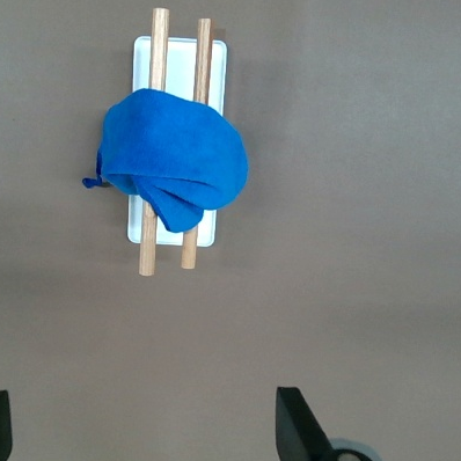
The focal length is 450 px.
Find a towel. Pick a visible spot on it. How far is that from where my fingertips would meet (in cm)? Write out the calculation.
Where the fingertips would meet: at (145, 397), depth ≈ 16.4 cm
Towel: at (172, 152), depth ≈ 39.5 cm
Forward = object depth − fingertip depth = 39.5 − 16.4 = 23.1 cm
Right of the fingertips ≈ 0.9 cm
Down from the fingertips ≈ -12.8 cm
Straight-line distance = √(forward² + right² + down²) = √(23.1² + 0.9² + (-12.8)²) = 26.4 cm
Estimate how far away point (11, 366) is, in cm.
58.9
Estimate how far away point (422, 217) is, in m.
0.547
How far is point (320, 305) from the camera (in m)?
0.569
